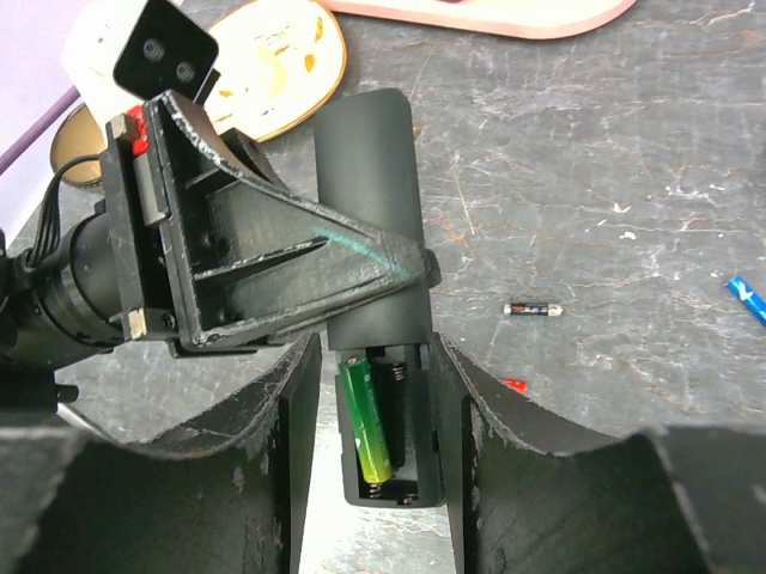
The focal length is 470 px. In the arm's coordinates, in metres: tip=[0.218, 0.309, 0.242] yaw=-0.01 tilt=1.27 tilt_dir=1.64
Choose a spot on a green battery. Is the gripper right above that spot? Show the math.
Green battery: at (357, 370)
Going straight down, the gripper lands at: (384, 354)
Gap right in the picture ≈ -0.009 m
Gap up in the picture ≈ -0.005 m
Picture right, in the arm's axes = (cos(yaw), sin(yaw)) = (cos(-0.01), sin(-0.01)) = (1.000, -0.010)
Picture up, in the arm's axes = (-sin(yaw), cos(yaw)) = (0.010, 1.000)
Move = gap right × picture right + gap up × picture up = -0.009 × (1.000, -0.010) + (-0.005) × (0.010, 1.000) = (-0.009, -0.005) m
Goal = tip + move = (0.218, 0.309) + (-0.009, -0.005) = (0.209, 0.304) m
Distance to move = √((-0.009)² + (-0.005)²) = 0.010 m
Lined up (within 0.02 m)? 0.010 < 0.02, so yes
